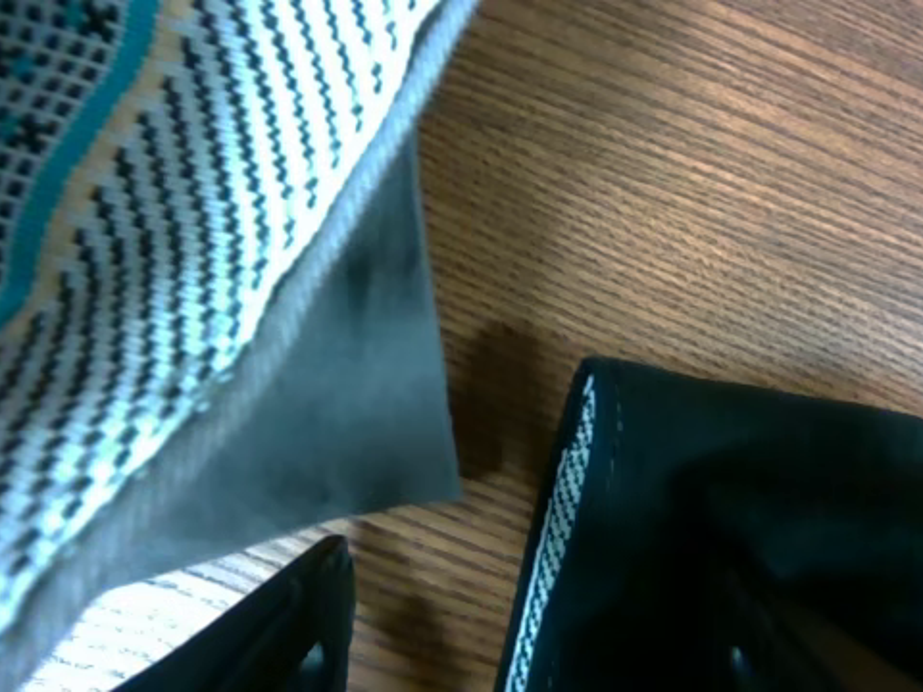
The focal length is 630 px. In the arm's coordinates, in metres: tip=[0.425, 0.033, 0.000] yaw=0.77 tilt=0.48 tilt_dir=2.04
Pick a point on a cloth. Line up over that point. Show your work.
Cloth: pixel (739, 496)
Spot straight below the gripper: (527, 568)
Error right in the image ≈ 0.030 m
Error up in the image ≈ 0.012 m
Image right, in the arm's axes = (cos(yaw), sin(yaw)) = (cos(0.77), sin(0.77)) = (0.718, 0.696)
Image up, in the arm's axes = (-sin(yaw), cos(yaw)) = (-0.696, 0.718)
Move = error right * image right + error up * image up = 0.030 * (0.718, 0.696) + 0.012 * (-0.696, 0.718) = (0.013, 0.029) m
Target = tip + move = (0.425, 0.033) + (0.013, 0.029) = (0.438, 0.062) m
Distance to move = sqrt(0.013^2 + 0.029^2) = 0.032 m
Lined up to begin with (within 0.02 m)? 0.032 >= 0.02, so no
